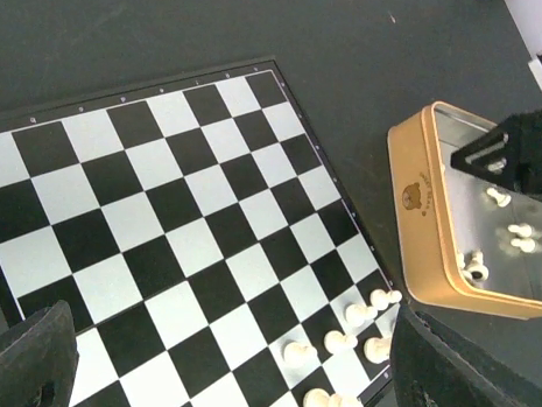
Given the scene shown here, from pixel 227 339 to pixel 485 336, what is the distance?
0.921 ft

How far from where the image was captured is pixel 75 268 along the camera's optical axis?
259 millimetres

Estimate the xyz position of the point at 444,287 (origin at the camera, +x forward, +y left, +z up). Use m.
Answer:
(0.390, -0.141, -0.068)

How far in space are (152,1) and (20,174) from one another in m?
0.198

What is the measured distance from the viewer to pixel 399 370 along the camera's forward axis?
0.096 metres

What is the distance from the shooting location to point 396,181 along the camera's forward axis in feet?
1.482

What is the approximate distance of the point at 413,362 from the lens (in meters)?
0.088

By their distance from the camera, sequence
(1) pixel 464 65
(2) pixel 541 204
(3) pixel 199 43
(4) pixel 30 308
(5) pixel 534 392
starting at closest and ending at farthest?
1. (5) pixel 534 392
2. (4) pixel 30 308
3. (3) pixel 199 43
4. (2) pixel 541 204
5. (1) pixel 464 65

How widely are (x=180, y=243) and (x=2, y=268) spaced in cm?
10.5

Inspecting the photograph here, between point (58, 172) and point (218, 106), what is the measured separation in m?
0.134

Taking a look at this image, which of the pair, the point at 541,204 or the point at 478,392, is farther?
the point at 541,204

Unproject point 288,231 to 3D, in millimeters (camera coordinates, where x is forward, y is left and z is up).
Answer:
(350, -12, -21)

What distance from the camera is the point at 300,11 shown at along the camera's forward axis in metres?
0.472

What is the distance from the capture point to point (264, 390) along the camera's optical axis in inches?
11.75

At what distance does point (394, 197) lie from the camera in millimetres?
450

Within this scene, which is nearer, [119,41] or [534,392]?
[534,392]

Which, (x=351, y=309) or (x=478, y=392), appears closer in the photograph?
(x=478, y=392)

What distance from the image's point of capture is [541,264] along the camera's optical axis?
50.6 cm

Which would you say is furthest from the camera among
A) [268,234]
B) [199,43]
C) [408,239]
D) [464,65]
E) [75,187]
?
[464,65]

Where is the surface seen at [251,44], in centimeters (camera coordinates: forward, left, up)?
(41.7, 1.9, 14.7)

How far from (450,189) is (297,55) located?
0.213 m

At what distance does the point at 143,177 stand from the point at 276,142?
0.120m

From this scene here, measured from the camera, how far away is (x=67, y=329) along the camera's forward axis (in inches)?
3.55
